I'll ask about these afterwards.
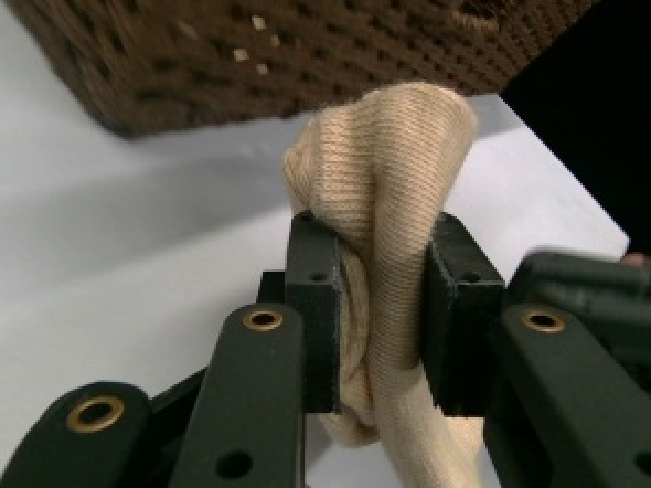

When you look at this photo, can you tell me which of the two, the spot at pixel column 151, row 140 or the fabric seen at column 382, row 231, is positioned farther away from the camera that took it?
spot at pixel column 151, row 140

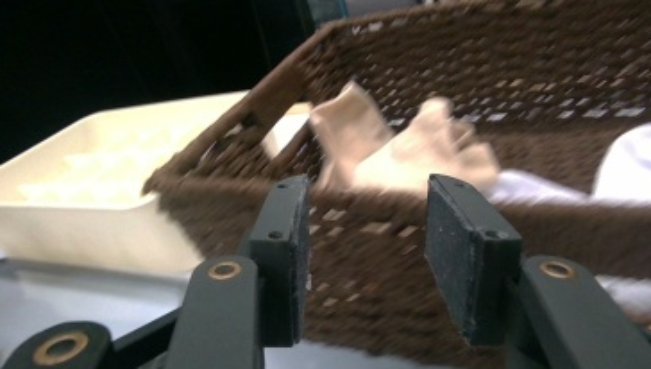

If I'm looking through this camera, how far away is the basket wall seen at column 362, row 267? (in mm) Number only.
165

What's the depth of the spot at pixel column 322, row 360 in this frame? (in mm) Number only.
220

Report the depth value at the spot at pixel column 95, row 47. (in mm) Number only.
1257

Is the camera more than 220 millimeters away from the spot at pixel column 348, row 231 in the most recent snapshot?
Nope.

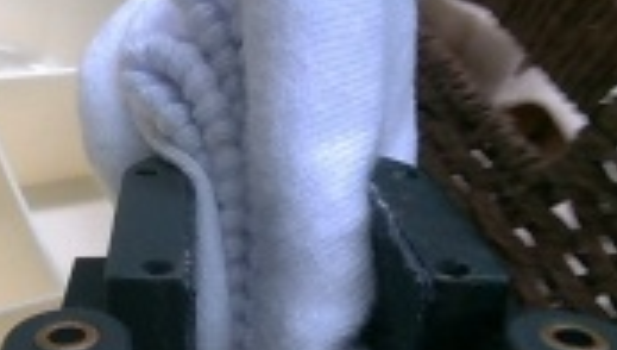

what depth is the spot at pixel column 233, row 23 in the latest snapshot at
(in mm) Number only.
104

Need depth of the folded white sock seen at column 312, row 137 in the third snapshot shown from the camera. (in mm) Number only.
94

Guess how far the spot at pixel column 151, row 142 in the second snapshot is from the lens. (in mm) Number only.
502

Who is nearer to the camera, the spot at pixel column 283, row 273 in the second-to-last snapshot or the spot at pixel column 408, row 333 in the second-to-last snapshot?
spot at pixel column 283, row 273 in the second-to-last snapshot

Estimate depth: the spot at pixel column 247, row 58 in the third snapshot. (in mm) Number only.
97

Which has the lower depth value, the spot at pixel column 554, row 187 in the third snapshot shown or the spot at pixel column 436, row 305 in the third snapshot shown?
spot at pixel column 436, row 305 in the third snapshot shown

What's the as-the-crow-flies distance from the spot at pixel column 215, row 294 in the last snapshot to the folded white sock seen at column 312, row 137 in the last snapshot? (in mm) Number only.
23

